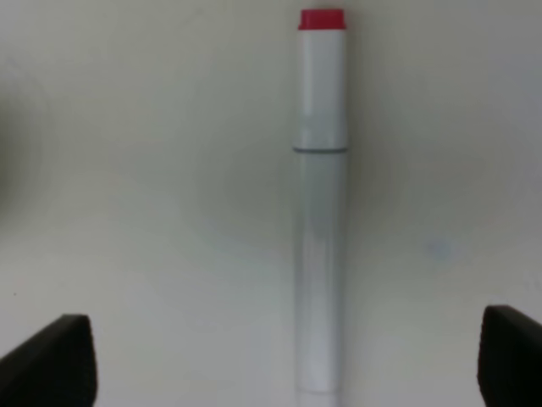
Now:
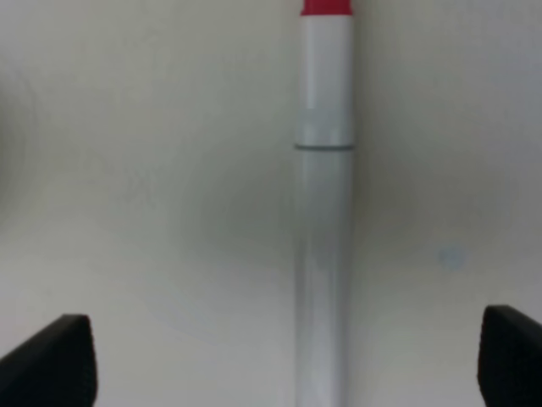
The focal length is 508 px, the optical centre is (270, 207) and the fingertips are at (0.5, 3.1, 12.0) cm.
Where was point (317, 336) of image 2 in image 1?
[314, 326]
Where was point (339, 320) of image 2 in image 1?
[335, 311]
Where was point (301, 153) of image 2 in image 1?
[298, 156]
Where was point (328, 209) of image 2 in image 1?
[324, 208]
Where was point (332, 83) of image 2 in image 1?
[327, 92]
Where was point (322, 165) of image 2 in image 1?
[318, 167]
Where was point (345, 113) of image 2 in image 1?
[340, 118]
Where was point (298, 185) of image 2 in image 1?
[296, 185]
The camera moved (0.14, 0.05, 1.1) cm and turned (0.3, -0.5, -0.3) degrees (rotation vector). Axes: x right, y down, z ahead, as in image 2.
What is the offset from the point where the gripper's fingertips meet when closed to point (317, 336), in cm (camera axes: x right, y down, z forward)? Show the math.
Same point in image 1: (314, 326)
Lens distortion: small
Without the rotation = (314, 326) rotated by (-0.3, 0.5, 0.3) degrees = (318, 329)
Disparity in y = 329 - 336 = -7 px, too small to triangulate
Depth ≈ 15.4 cm
Right of the camera = (x - centre x) · depth / focal length = (317 - 270) · 15.4 / 508 = 1.4 cm
Down from the camera = (y - centre y) · depth / focal length = (336 - 207) · 15.4 / 508 = 3.9 cm
Offset = (right, down, depth) - fingertips = (1.4, 3.9, 15.4) - (0.5, 3.1, 12.0) = (0.9, 0.8, 3.4) cm
Between the fingers? no
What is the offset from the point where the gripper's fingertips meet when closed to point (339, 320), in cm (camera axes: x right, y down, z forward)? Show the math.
Same point in image 1: (335, 311)
Lens distortion: small
Without the rotation = (335, 311) rotated by (-0.3, 0.5, 0.3) degrees = (339, 314)
Disparity in y = 314 - 320 = -6 px, too small to triangulate
Depth ≈ 15.3 cm
Right of the camera = (x - centre x) · depth / focal length = (339 - 270) · 15.3 / 508 = 2.1 cm
Down from the camera = (y - centre y) · depth / focal length = (320 - 207) · 15.3 / 508 = 3.4 cm
Offset = (right, down, depth) - fingertips = (2.1, 3.4, 15.3) - (0.5, 3.1, 12.0) = (1.6, 0.3, 3.3) cm
Between the fingers? no
